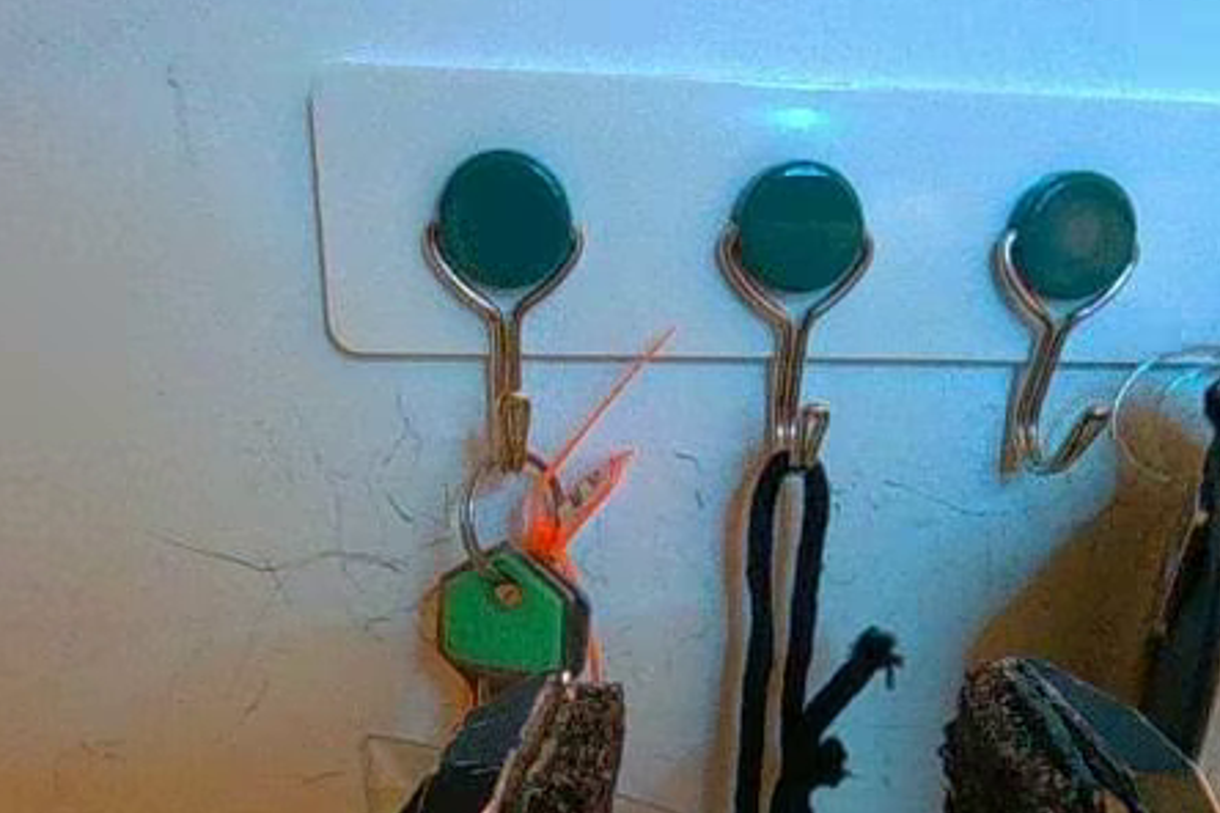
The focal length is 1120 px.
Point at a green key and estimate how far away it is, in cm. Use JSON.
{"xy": [517, 619], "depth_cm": 12.6}
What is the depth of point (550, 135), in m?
0.119
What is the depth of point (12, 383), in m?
0.121
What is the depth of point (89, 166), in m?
0.114
